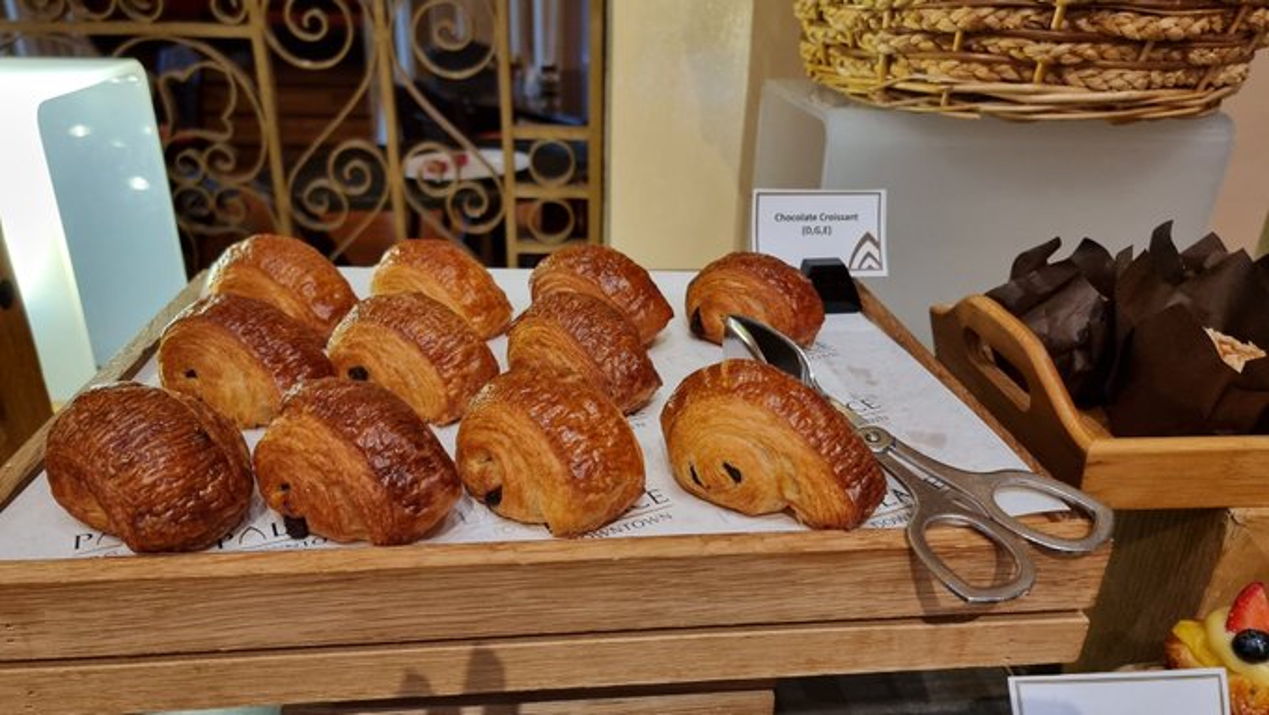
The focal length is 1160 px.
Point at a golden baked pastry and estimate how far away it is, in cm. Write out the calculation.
Location: (769, 447)
Endpoints: (667, 402), (881, 497)
Size in pixels = sqrt((881 - 667)**2 + (497 - 402)**2) = 234 px
Real size ~ 11.4 cm
Depth = focal length * real size / size in pixels = 1160 * 11.4 / 234 = 56.5 cm
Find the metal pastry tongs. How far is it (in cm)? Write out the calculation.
Location: (939, 480)
Endpoints: (726, 331), (1088, 551)
Size in pixels = sqrt((1088 - 726)**2 + (551 - 331)**2) = 424 px
Real size ~ 20.4 cm
Depth = focal length * real size / size in pixels = 1160 * 20.4 / 424 = 55.8 cm
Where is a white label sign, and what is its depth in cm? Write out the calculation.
Location: (823, 226)
Endpoints: (754, 217), (885, 236)
Size in pixels = sqrt((885 - 754)**2 + (236 - 217)**2) = 132 px
Real size ~ 9.0 cm
Depth = focal length * real size / size in pixels = 1160 * 9.0 / 132 = 79.1 cm
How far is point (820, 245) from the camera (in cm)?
79.5
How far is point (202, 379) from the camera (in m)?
0.63
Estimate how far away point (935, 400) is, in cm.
67.1
